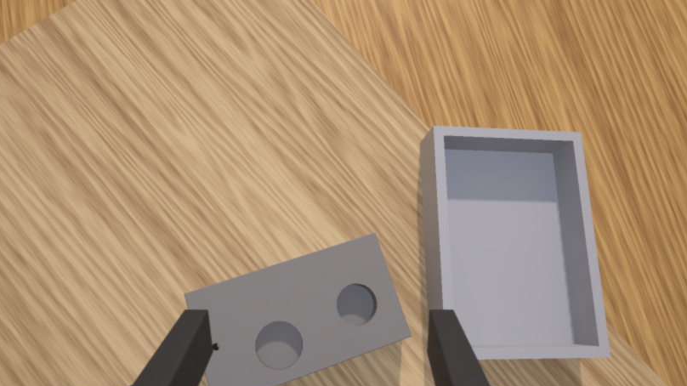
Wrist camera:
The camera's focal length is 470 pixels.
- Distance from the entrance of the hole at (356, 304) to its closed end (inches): 0.5
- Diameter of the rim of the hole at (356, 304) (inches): 1.0
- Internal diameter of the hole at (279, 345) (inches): 1.1
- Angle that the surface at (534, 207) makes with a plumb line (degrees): 90
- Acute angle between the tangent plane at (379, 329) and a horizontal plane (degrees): 0
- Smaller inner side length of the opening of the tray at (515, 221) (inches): 3.8
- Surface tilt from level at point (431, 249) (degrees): 90
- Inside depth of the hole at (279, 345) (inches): 0.3
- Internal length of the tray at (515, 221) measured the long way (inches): 5.5
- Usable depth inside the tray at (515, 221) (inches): 1.0
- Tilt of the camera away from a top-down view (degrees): 17
